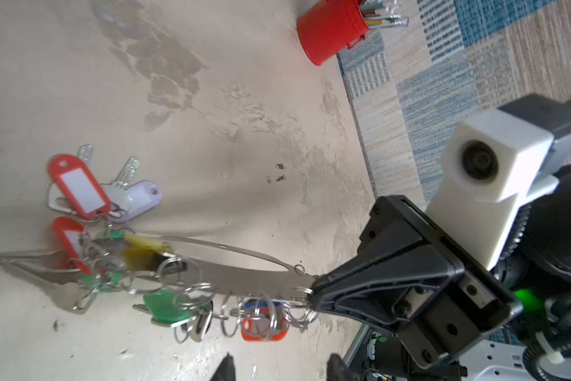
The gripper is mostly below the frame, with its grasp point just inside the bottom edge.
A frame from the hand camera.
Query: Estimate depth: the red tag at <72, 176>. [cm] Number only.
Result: 18.7
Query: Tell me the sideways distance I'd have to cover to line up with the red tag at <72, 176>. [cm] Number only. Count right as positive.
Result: -15.1
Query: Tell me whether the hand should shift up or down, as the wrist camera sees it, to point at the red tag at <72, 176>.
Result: up
